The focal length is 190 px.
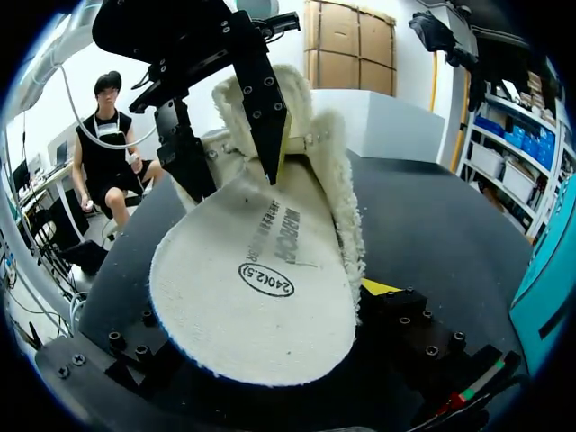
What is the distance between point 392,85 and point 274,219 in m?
1.836

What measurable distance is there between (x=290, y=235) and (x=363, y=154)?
347 mm

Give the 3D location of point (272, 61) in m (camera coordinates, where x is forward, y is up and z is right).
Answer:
(1.091, 1.146, -0.128)

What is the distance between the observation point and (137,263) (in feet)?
0.396

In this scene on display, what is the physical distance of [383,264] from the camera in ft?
0.449

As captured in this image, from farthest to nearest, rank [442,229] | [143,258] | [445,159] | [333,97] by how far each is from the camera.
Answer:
[445,159]
[333,97]
[442,229]
[143,258]

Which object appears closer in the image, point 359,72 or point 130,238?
point 130,238

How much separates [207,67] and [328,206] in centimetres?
11.5

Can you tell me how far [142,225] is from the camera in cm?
16.2

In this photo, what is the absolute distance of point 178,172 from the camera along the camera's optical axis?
4.07 inches

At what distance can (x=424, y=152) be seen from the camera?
1.292 ft

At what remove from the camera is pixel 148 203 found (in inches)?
7.80

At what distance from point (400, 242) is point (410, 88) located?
1679 mm

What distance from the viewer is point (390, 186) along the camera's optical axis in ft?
0.841

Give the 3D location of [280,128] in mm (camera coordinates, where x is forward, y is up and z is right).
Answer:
(93, 45, -5)

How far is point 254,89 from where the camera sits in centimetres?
8.8

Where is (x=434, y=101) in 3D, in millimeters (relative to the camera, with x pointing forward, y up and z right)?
(899, 826, 1063)

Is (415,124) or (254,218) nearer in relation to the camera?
(254,218)

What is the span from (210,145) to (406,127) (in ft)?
1.379

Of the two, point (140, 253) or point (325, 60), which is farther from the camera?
point (325, 60)

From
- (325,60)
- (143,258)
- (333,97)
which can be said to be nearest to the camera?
(143,258)

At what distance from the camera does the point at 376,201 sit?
0.721ft

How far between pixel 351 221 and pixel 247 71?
10.2 cm
